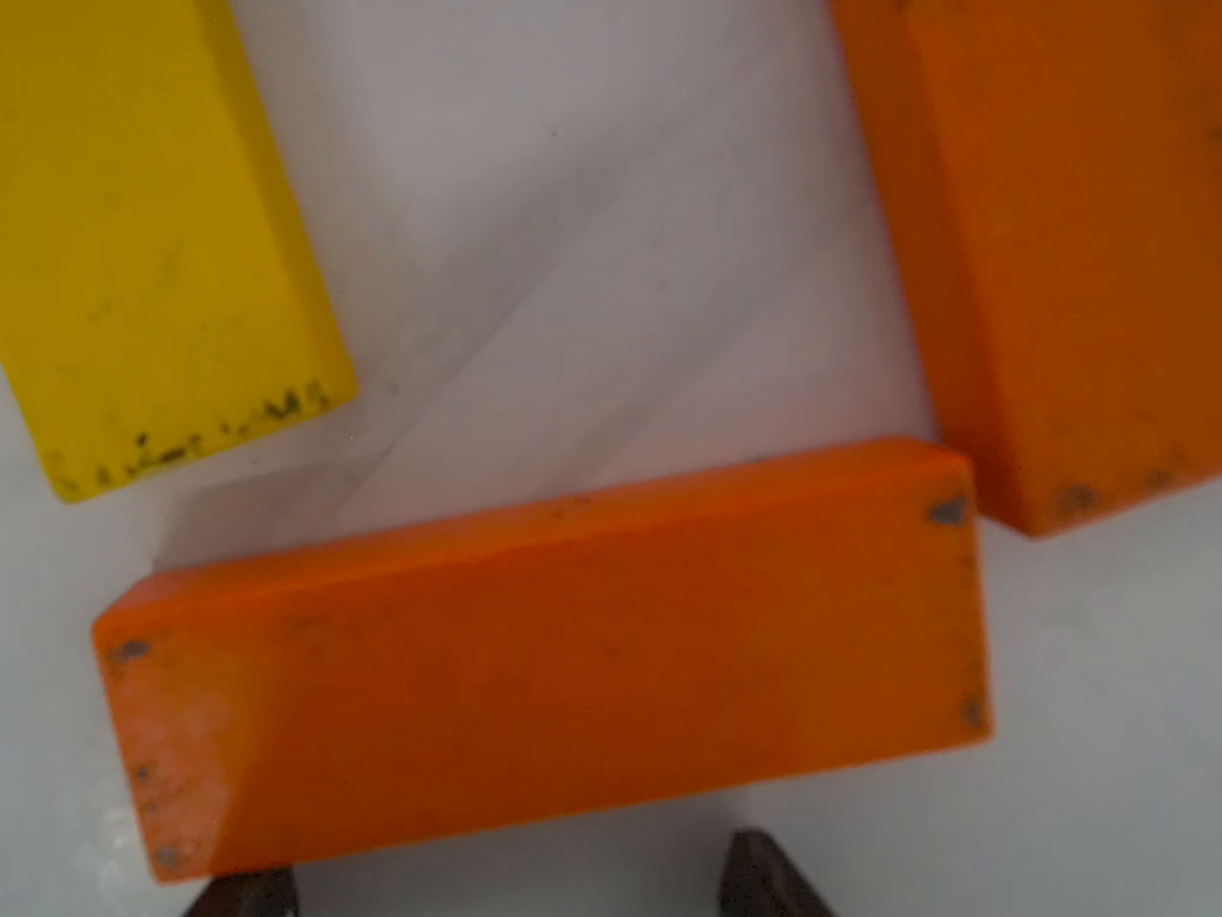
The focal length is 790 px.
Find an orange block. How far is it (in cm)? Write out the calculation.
Pixel: (702, 630)
Endpoints: (118, 739), (976, 582)
Span in pixels = √((976 - 118)² + (739 - 582)²) = 872 px
Physical span ≈ 9.1 cm
Depth = focal length × physical span / span in pixels = 790 × 9.1 / 872 = 8.2 cm
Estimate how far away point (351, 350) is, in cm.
9.0
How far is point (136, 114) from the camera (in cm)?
7.4
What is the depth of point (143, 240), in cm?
7.5
